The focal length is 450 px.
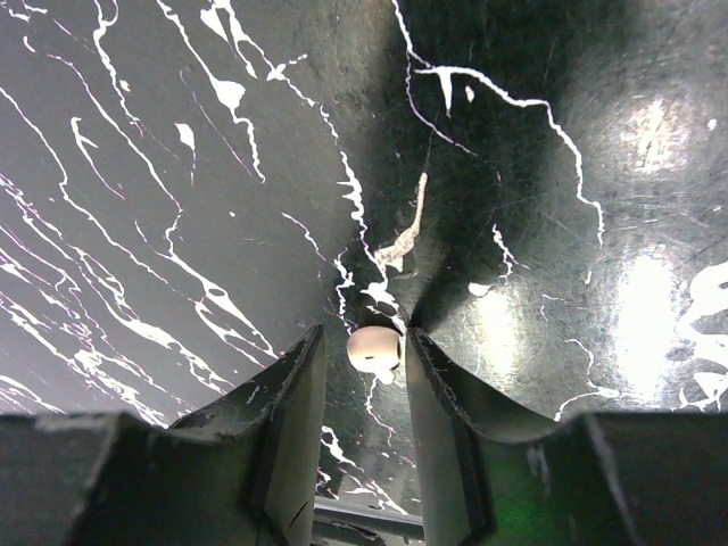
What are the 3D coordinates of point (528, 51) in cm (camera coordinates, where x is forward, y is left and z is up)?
(8.1, -2.9, 4.2)

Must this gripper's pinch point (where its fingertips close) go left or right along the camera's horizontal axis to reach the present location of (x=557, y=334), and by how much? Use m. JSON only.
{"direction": "right", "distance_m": 0.057}

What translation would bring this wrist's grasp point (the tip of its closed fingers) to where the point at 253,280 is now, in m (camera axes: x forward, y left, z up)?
(0.006, 0.038, 0.018)

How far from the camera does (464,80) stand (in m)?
0.088

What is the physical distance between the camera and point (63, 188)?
0.151m

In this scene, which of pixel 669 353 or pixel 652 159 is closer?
pixel 652 159

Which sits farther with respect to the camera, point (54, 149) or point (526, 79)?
point (54, 149)

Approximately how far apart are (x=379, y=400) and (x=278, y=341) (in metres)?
0.049

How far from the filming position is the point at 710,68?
75 mm

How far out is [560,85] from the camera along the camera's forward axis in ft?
0.275

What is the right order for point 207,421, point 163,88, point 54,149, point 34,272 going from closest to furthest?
point 207,421 → point 163,88 → point 54,149 → point 34,272

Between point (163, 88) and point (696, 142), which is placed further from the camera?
point (163, 88)

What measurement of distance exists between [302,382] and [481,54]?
77 mm

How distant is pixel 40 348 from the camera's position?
268mm

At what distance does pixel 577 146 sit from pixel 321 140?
0.187ft

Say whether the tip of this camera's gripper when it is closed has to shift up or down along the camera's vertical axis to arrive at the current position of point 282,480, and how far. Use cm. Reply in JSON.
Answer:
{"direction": "down", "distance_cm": 1.7}

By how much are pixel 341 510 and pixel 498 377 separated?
8.60 inches

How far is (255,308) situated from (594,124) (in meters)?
0.126

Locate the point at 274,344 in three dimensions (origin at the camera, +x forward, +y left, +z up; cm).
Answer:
(18.1, 3.8, -2.7)

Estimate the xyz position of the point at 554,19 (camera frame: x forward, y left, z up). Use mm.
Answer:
(77, -32, 45)

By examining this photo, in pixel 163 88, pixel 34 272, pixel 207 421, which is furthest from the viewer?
pixel 34 272

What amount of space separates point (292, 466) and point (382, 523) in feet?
0.870

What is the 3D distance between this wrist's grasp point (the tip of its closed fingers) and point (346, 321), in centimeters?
1.0

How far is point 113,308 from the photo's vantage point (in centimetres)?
20.3

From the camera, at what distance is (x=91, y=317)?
0.711ft

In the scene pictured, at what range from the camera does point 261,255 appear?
0.145 metres

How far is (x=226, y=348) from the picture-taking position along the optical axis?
19.7cm
